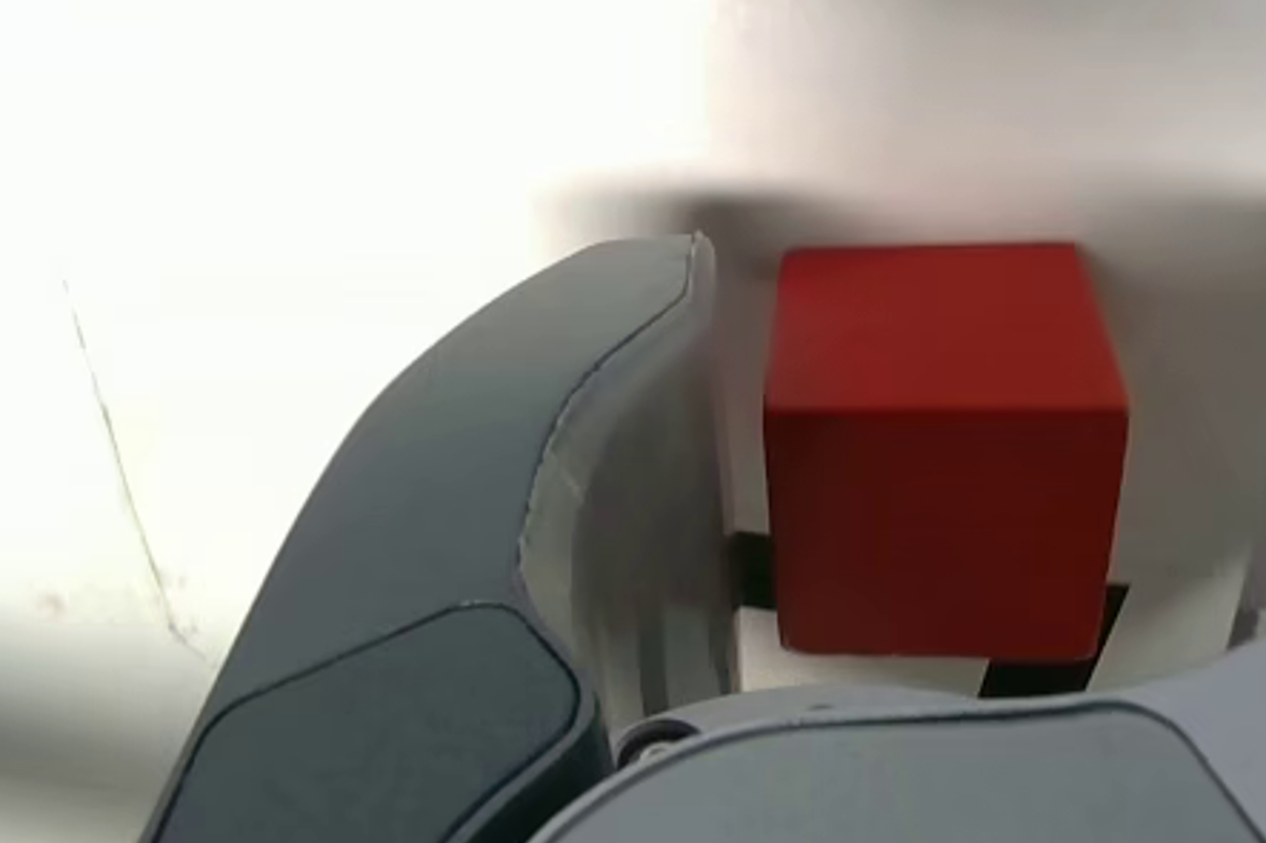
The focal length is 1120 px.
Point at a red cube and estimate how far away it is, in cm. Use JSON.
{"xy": [947, 404], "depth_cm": 12.0}
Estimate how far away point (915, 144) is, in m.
0.148
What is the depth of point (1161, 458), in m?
0.170
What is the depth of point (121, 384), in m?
0.188
